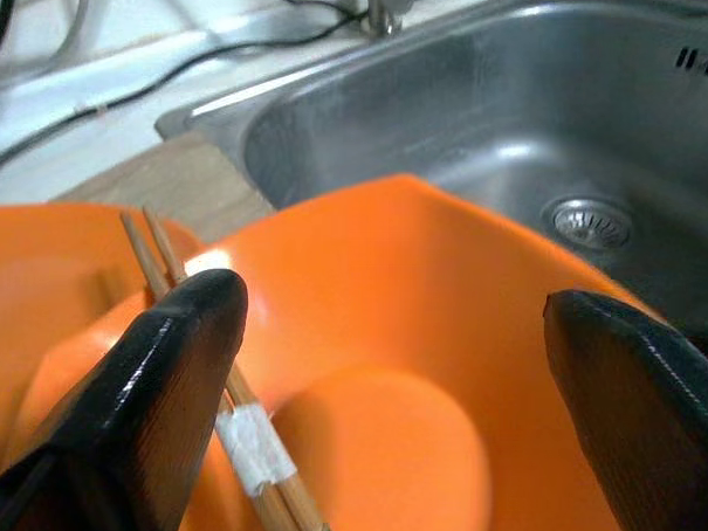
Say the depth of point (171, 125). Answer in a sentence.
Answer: Seen from the camera, point (171, 125) lies at a depth of 40.4 cm.
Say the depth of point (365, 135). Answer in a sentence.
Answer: Seen from the camera, point (365, 135) lies at a depth of 51.1 cm.
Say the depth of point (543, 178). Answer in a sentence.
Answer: Seen from the camera, point (543, 178) lies at a depth of 61.4 cm.
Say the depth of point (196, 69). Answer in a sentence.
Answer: Seen from the camera, point (196, 69) lies at a depth of 47.0 cm.
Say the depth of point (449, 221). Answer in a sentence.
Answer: Seen from the camera, point (449, 221) lies at a depth of 18.7 cm.
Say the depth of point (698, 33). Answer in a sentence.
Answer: Seen from the camera, point (698, 33) lies at a depth of 47.2 cm.
